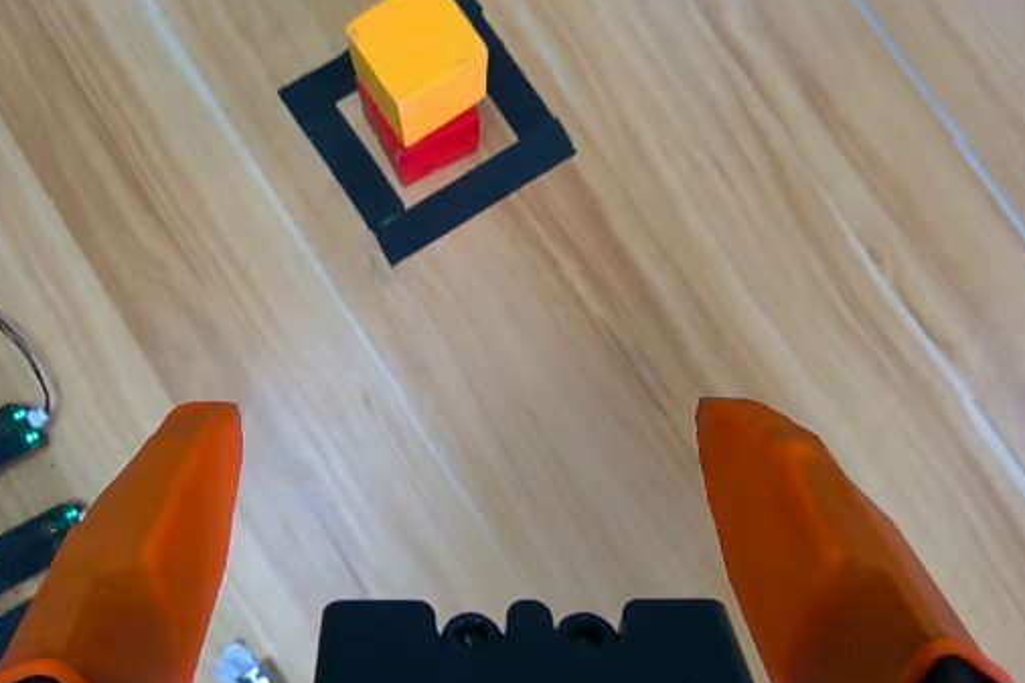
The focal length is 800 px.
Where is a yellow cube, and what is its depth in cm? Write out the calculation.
Location: (420, 53)
Opposite edges: (383, 3), (457, 114)
Span in the image = √((457 - 383)² + (114 - 3)²) = 133 px
True span ≈ 5.0 cm
Depth = focal length · true span / span in the image = 800 · 5.0 / 133 = 30.1 cm
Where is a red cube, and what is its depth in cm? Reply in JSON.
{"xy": [454, 138], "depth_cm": 34.7}
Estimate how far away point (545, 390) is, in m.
0.364
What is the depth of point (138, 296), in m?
0.370
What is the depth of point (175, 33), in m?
0.380
